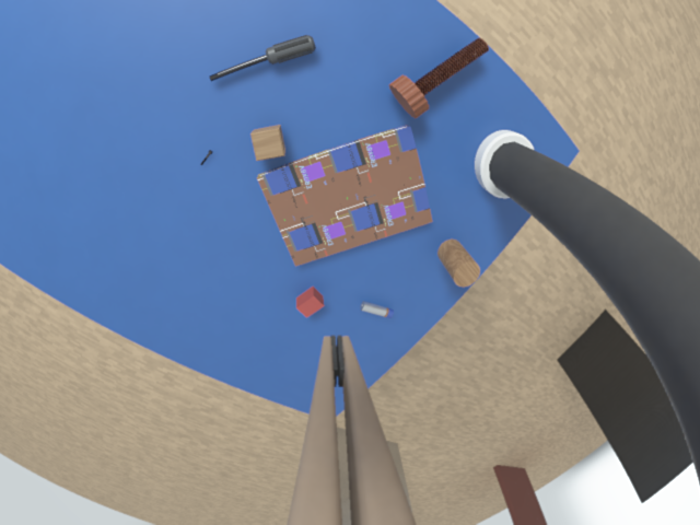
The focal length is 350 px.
<question>How far back from the lens is the bolt at pixel (436, 76)? (Unit: cm) Roughly is fine. Digits only.</question>
<answer>34</answer>
<question>Please tell me whether the cube at pixel (268, 142) or the battery at pixel (376, 310) is farther from the camera.</question>
<answer>battery</answer>
<question>Q: distance between the cube at pixel (268, 142) and the cylinder at pixel (458, 263)? (Unit: cm) Roughly is fine. Digits only.</question>
<answer>27</answer>
<question>What's the camera depth reading for the book at pixel (348, 195)? (Unit: cm) Roughly is fine. Digits only.</question>
<answer>42</answer>
<question>The block at pixel (310, 302) from the battery at pixel (376, 310), distance? (Unit: cm) Roughly is fine. Digits only.</question>
<answer>10</answer>
<question>Which is further into the scene, the screwdriver at pixel (276, 55) or the block at pixel (310, 302)?</question>
<answer>block</answer>
